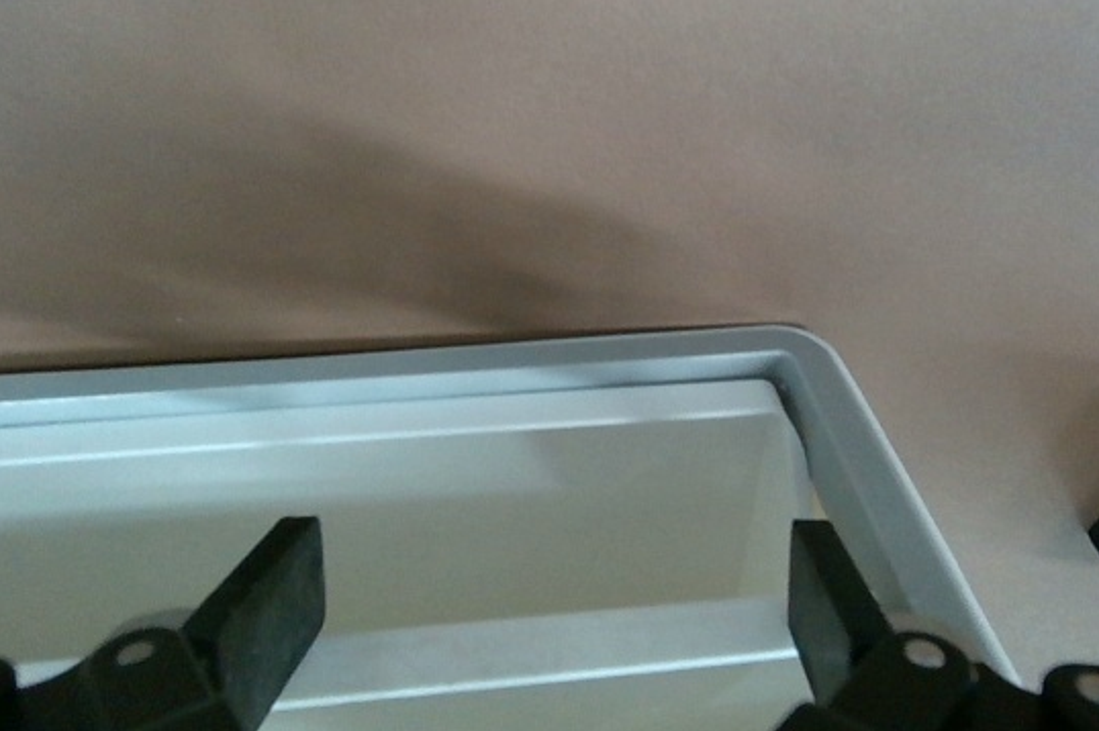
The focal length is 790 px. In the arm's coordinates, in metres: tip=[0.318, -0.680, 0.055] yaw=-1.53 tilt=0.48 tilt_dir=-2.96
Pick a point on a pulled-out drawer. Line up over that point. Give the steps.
Pulled-out drawer: at (562, 360)
Spot straight below the gripper: (557, 565)
Offset right in the picture ≈ 0.003 m
Offset up in the picture ≈ 0.011 m
Picture right, in the arm's axes = (cos(yaw), sin(yaw)) = (cos(-1.53), sin(-1.53)) = (0.041, -0.999)
Picture up, in the arm's axes = (-sin(yaw), cos(yaw)) = (0.999, 0.041)
Move = offset right × picture right + offset up × picture up = 0.003 × (0.041, -0.999) + 0.011 × (0.999, 0.041) = (0.011, -0.003) m
Target = tip + move = (0.318, -0.680) + (0.011, -0.003) = (0.329, -0.683) m
Distance to move = √(0.011² + (-0.003)²) = 0.011 m
Lined up before the move (within 0.02 m)? 0.011 < 0.02, so yes
